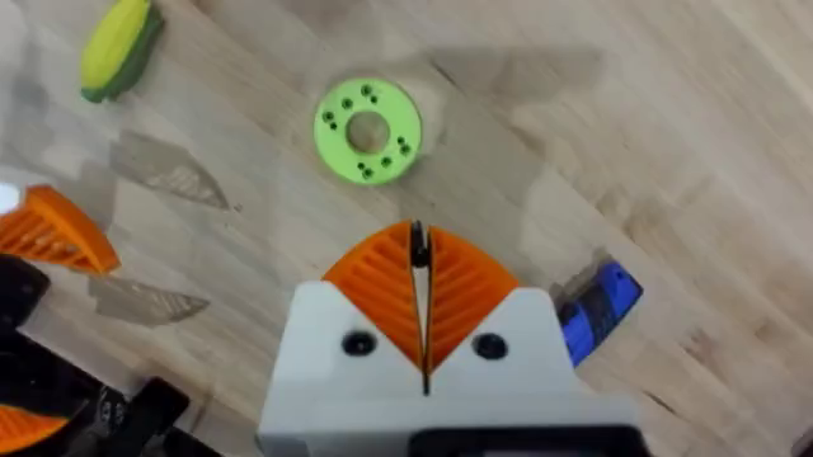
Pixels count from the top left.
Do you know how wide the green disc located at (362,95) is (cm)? 8.8 centimetres
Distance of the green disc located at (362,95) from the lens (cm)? 37.6 centimetres
